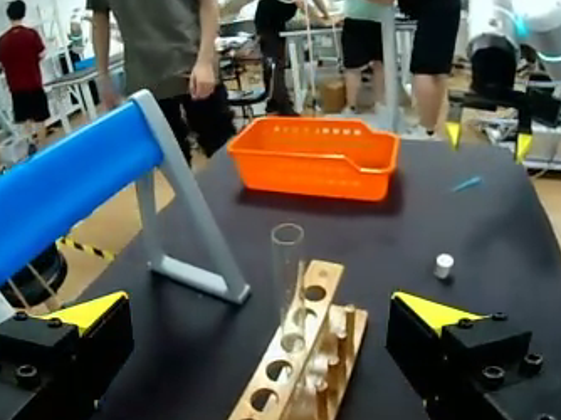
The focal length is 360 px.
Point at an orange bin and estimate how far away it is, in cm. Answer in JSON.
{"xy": [283, 155], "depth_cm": 59.5}
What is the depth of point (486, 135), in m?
2.219
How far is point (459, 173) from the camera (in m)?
0.606
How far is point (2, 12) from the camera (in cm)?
342.8
